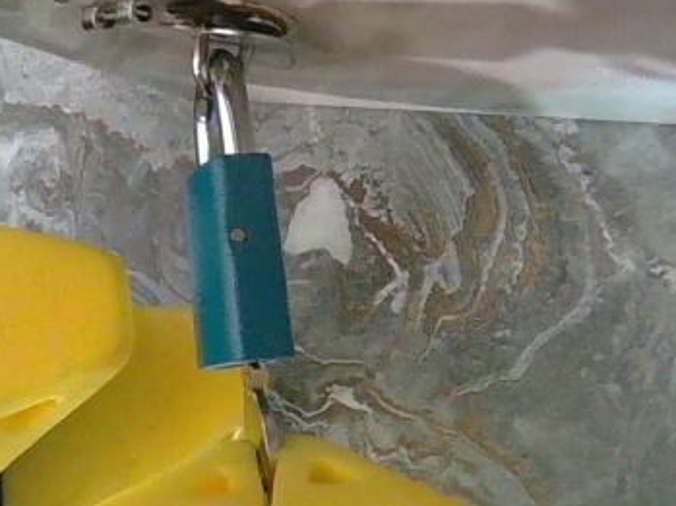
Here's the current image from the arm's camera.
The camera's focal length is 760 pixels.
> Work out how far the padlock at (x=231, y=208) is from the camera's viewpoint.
0.087m
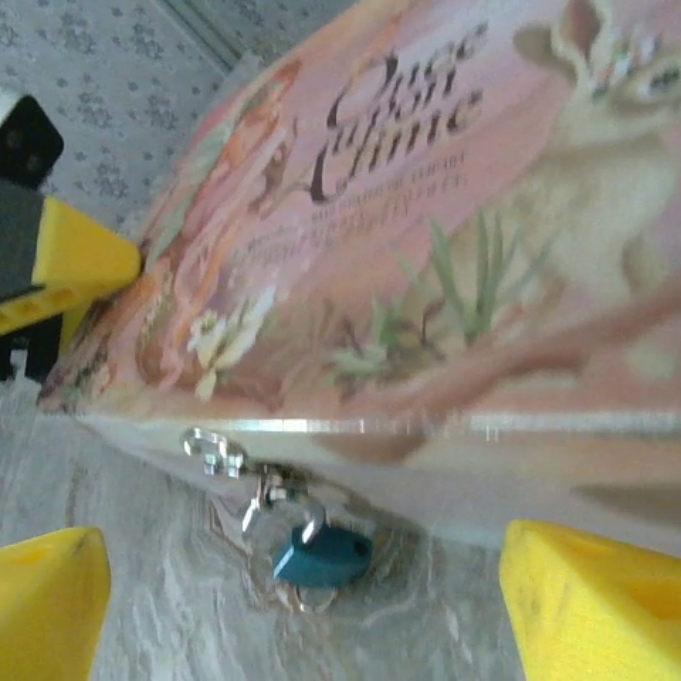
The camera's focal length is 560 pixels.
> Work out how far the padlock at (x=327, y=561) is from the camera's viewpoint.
0.160m
